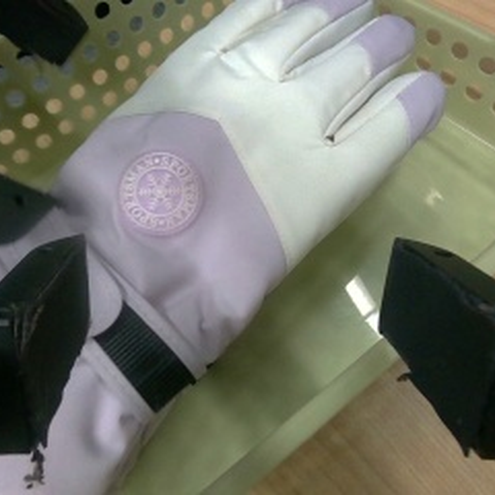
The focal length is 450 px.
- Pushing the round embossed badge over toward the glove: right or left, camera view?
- right
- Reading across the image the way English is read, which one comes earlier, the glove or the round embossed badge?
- the round embossed badge
